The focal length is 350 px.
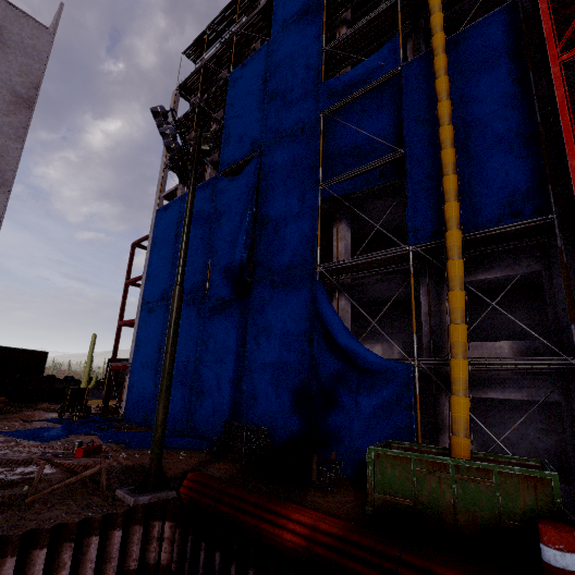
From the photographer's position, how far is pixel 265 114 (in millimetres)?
20455

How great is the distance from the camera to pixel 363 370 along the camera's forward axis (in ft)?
40.3

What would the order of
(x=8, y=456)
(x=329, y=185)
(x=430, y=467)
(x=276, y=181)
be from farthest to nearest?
(x=276, y=181), (x=329, y=185), (x=8, y=456), (x=430, y=467)

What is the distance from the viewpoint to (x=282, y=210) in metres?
17.4

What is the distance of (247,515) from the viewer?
6915 mm

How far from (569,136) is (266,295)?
11838 mm

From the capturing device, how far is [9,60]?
27804 millimetres

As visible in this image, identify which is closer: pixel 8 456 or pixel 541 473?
pixel 541 473

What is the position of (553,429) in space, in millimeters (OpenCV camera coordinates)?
(9894, 5321, 13459)

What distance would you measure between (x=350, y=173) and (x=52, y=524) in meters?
14.9

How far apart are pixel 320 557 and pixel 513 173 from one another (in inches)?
447

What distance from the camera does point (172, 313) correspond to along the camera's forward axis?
10243 millimetres

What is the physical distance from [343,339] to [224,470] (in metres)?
6.22

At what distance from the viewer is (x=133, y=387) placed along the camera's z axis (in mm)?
23118

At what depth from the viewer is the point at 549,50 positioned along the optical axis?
1009 cm

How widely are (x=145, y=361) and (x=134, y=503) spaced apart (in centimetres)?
1580

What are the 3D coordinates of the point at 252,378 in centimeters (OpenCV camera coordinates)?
(-168, 423, 1602)

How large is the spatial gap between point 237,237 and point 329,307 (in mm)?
7707

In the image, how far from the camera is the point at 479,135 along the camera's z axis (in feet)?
39.1

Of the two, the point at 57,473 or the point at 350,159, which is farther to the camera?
the point at 350,159

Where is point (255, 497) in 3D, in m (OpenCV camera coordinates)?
(-0.68, 4.37, 7.16)

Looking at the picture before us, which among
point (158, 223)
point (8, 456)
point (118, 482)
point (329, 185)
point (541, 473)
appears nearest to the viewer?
point (541, 473)

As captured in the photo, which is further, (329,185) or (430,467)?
(329,185)
